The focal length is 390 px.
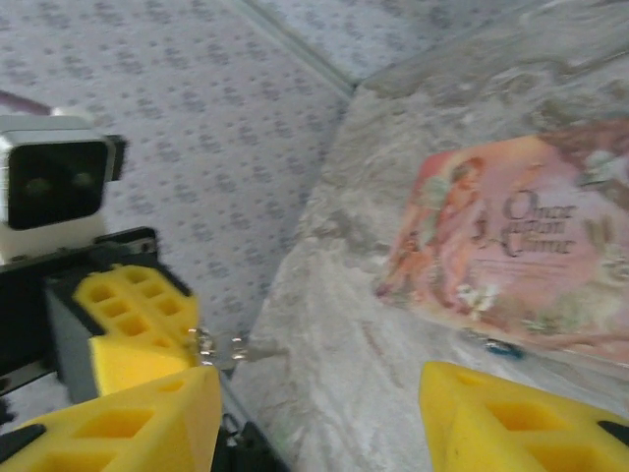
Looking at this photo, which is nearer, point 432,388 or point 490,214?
point 432,388

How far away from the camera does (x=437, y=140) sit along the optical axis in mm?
573

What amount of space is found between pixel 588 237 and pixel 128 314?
29.0cm

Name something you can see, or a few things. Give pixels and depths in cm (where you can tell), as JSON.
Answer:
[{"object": "key", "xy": [221, 346]}, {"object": "pink picture-printed box", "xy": [521, 256], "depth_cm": 29.9}, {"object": "padlock", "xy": [504, 346]}]

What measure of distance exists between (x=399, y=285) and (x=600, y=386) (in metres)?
0.18

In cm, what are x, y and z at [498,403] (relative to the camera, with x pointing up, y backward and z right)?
(-3.1, -7.1, 3.4)

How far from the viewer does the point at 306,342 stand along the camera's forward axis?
24.60 inches

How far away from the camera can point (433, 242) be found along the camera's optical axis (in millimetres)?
377

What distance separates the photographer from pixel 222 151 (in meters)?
0.82

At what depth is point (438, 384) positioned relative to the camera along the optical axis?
0.08 m

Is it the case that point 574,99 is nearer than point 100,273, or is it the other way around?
point 100,273

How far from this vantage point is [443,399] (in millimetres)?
78

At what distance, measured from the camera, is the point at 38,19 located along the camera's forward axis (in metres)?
0.65

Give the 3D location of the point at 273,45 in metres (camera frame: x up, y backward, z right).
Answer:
(0.426, -0.853, -0.094)

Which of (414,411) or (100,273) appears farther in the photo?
(414,411)

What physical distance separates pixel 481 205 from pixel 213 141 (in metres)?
0.61

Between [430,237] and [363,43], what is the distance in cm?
57.5

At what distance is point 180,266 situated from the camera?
0.79 metres
